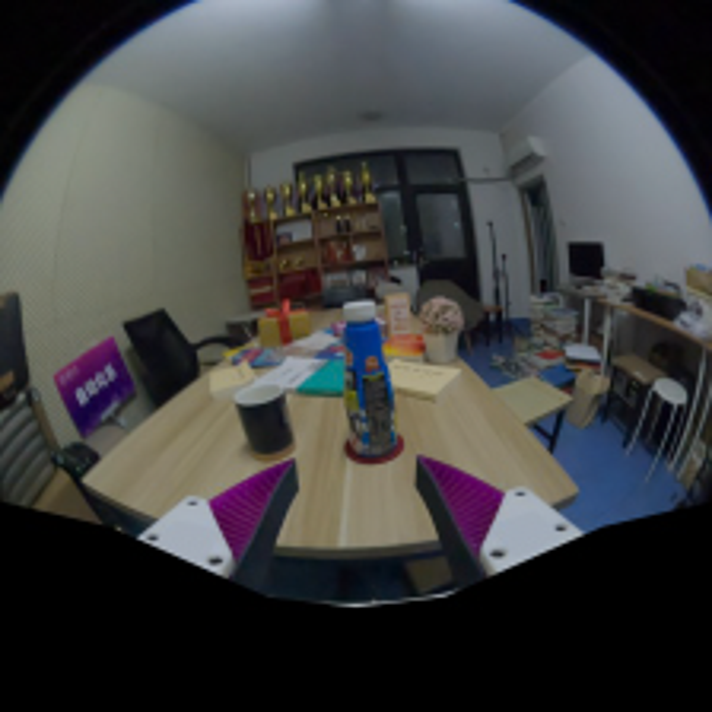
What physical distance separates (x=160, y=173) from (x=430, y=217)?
127.90 inches

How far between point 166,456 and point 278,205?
142.99 inches

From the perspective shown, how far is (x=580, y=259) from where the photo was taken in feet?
6.37

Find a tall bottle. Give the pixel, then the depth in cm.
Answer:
(370,376), 34.4 cm

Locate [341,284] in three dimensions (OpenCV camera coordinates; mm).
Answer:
(-202, -878, 3415)

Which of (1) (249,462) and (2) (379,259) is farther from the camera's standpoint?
(2) (379,259)

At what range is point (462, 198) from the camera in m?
3.18

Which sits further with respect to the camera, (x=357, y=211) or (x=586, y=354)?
(x=357, y=211)

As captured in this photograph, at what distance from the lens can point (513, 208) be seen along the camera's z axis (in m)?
3.12

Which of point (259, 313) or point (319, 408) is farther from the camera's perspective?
point (259, 313)

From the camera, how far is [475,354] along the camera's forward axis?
115.43 inches

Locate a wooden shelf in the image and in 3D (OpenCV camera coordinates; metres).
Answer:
(325,230), at (-0.406, -1.574, 3.272)

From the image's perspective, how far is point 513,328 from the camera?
11.147 feet

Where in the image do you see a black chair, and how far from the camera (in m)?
[160,351], 1.438 m

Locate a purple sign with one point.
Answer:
(100,386)

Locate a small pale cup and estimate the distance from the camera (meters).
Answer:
(224,370), 0.815 meters

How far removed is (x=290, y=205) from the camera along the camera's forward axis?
3194 millimetres

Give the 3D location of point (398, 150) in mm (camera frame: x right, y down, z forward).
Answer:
(561, -2774, 3000)

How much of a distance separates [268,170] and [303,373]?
377.5 cm

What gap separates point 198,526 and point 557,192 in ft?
11.49

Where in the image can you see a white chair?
(669, 392)

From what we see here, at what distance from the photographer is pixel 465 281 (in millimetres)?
3549

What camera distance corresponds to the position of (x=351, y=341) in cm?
34.0
